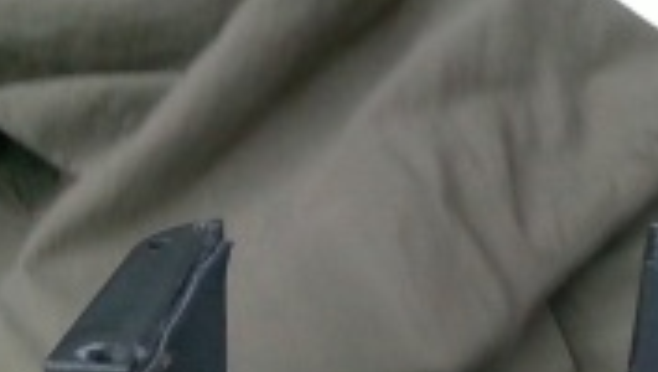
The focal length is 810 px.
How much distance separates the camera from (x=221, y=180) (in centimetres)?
20.1

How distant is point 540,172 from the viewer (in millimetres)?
182

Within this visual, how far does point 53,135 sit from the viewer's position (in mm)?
222

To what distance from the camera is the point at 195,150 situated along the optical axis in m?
0.20

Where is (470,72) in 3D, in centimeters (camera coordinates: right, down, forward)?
(3.5, -2.8, 20.0)

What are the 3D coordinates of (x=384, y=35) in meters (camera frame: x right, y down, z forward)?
(0.015, -0.040, 0.218)

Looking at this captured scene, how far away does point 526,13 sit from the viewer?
0.21m

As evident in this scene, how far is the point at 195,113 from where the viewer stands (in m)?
0.20

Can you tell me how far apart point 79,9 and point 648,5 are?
180 mm

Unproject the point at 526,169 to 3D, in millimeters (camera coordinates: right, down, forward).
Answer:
(45, -4, 183)

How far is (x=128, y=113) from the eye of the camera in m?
0.22

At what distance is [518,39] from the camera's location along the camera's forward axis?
0.670ft

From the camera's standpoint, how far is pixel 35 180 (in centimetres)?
23.0
